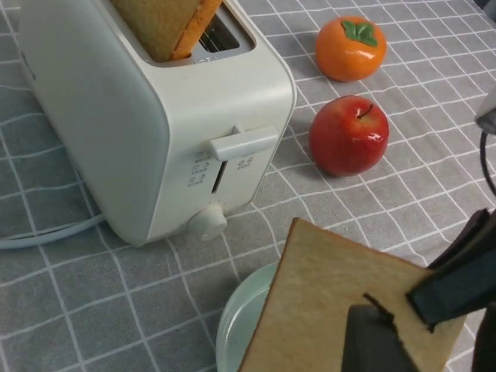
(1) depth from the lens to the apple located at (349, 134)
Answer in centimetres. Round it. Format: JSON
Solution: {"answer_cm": 53}
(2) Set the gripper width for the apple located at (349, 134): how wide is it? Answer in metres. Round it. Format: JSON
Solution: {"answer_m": 0.08}
